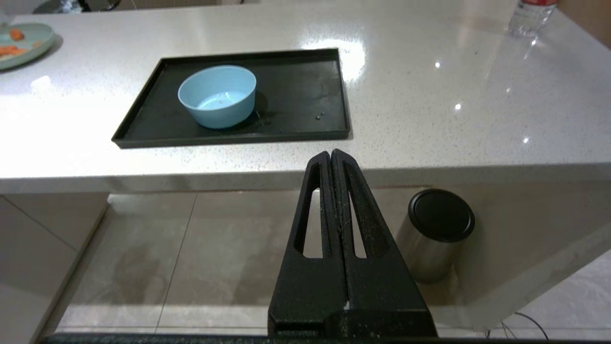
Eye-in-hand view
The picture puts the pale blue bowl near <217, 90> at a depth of 53.2cm.
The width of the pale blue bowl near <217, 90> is 12.2cm.
